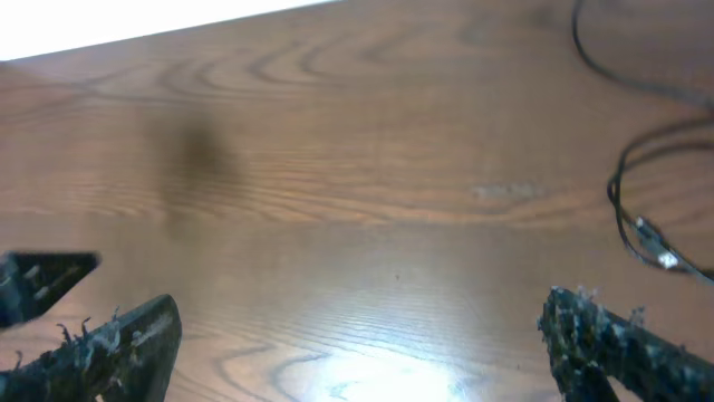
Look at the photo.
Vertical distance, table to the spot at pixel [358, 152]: 0 mm
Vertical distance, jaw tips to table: 380 mm
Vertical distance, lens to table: 474 mm
